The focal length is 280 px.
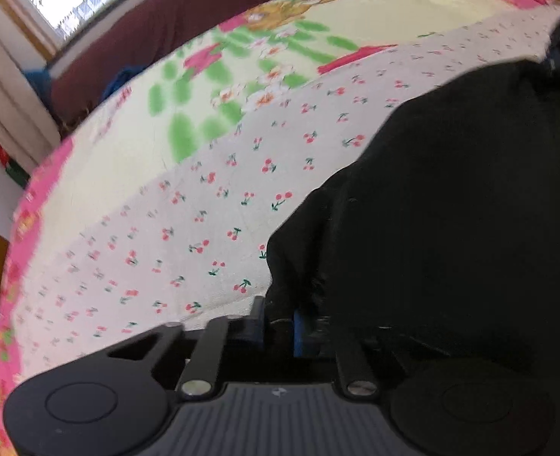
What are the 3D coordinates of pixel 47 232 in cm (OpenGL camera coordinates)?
(-40.4, -0.3, -36.6)

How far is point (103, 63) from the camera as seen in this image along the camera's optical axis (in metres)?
1.279

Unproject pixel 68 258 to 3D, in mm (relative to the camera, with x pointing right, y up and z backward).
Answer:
(-243, -33, -255)

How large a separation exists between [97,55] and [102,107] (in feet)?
3.607

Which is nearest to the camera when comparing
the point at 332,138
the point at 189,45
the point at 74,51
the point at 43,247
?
the point at 332,138

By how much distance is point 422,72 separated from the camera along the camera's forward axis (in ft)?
0.697

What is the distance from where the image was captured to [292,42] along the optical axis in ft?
1.124

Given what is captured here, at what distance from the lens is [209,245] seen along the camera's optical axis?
19.8 centimetres

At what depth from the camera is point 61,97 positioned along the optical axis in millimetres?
1295

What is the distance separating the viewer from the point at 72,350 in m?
0.170

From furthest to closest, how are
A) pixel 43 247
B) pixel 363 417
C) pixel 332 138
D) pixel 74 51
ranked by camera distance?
pixel 74 51 → pixel 43 247 → pixel 332 138 → pixel 363 417

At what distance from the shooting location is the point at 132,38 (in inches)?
49.25

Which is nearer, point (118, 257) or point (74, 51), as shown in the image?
point (118, 257)

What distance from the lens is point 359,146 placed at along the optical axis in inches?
7.65

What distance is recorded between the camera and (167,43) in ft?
4.350

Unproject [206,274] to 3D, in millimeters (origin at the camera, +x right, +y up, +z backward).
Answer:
(-49, -31, -184)

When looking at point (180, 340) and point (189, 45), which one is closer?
point (180, 340)

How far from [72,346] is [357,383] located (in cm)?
23.2

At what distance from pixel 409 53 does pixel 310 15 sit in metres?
0.274

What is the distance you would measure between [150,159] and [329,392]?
0.327 metres

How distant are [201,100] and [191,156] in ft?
0.419

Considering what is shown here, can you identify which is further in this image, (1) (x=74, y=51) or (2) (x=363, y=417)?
(1) (x=74, y=51)

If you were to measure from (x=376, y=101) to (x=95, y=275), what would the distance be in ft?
0.970
